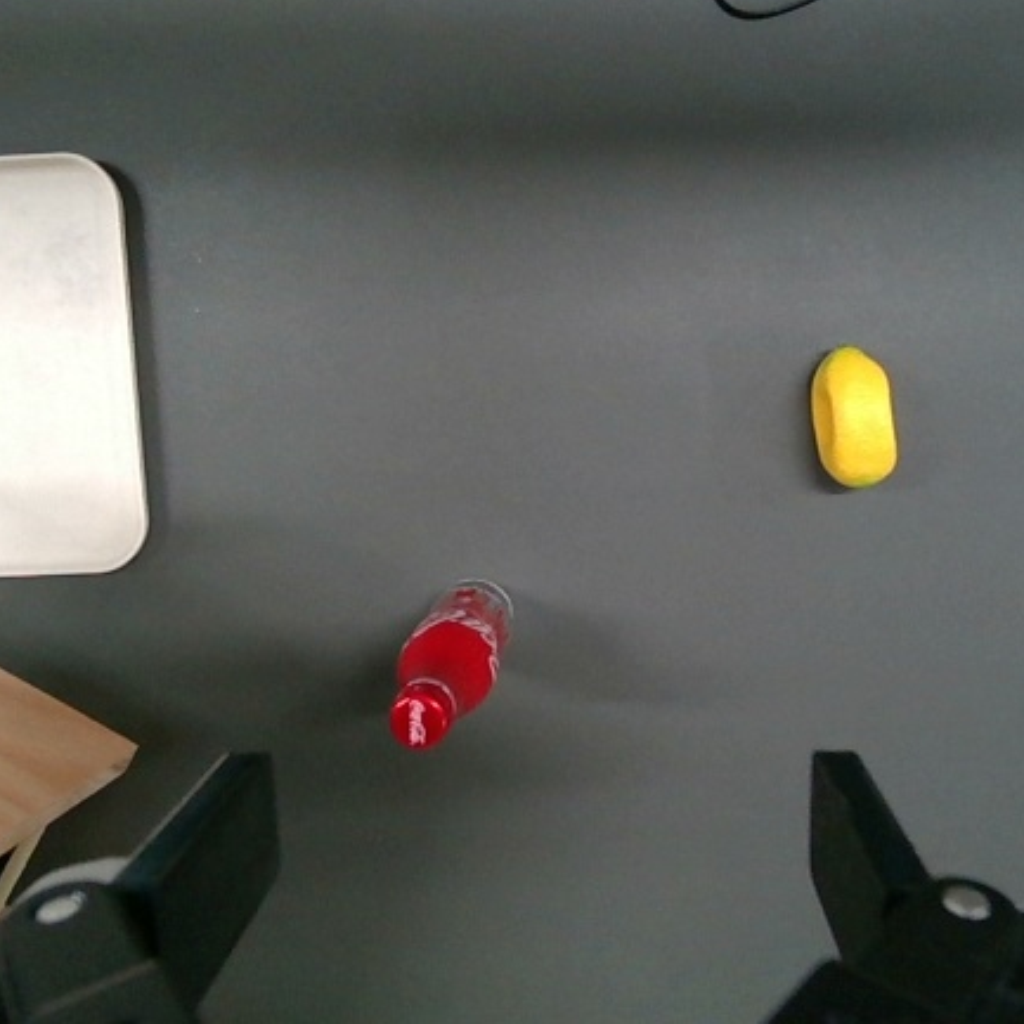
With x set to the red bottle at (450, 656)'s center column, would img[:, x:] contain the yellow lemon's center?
yes
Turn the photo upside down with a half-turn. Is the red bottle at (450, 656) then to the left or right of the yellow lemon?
right
